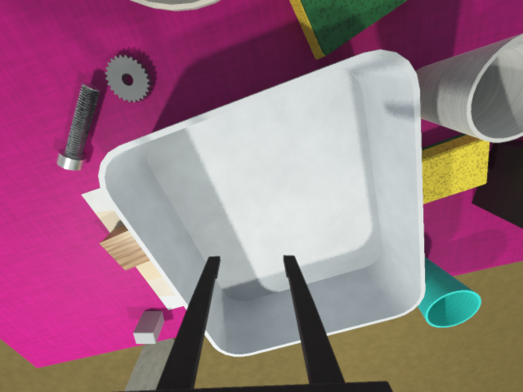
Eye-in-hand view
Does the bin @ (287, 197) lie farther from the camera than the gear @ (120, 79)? Yes
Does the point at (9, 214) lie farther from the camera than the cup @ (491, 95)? Yes
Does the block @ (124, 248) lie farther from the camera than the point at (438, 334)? No
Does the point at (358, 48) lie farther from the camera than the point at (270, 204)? No
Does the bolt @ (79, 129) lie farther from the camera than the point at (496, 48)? Yes
